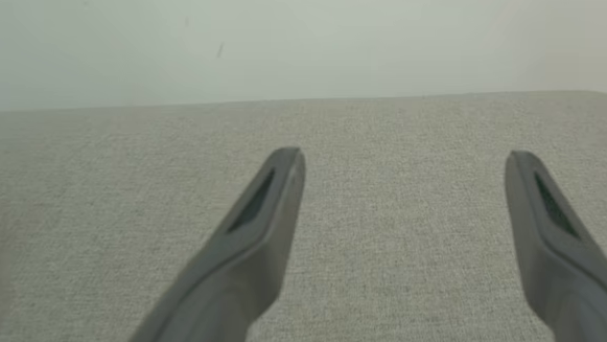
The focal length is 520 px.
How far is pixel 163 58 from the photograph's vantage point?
2.110 feet

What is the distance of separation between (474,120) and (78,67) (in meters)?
0.477

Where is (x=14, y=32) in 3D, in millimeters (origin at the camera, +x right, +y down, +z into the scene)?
(-327, -159, 636)

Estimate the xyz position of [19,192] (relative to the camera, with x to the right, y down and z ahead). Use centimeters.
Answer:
(-16.8, 1.1, 34.9)

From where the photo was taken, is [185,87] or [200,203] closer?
[200,203]

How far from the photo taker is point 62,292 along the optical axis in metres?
0.275

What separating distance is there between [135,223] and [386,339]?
155 mm

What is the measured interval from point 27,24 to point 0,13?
0.097ft

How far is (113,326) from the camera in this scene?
0.836 ft

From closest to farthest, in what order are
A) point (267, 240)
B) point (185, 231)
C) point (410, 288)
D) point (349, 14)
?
point (267, 240) → point (410, 288) → point (185, 231) → point (349, 14)

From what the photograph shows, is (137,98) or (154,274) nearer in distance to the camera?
(154,274)

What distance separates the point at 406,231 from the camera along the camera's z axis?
11.46 inches

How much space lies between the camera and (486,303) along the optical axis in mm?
246

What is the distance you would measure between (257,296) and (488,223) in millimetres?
236

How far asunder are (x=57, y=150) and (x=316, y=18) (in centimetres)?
31.7

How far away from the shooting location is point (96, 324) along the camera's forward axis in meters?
0.257

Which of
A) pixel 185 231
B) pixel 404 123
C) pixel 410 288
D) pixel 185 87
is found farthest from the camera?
pixel 185 87

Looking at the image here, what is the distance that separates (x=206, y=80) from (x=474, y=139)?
38.1 centimetres

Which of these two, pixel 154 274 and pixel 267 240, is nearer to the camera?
pixel 267 240

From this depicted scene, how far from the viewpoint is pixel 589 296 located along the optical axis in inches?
2.73

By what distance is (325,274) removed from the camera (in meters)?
0.270

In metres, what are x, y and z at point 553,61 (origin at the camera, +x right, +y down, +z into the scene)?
(0.316, -0.137, 0.612)

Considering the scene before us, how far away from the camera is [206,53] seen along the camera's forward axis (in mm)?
637
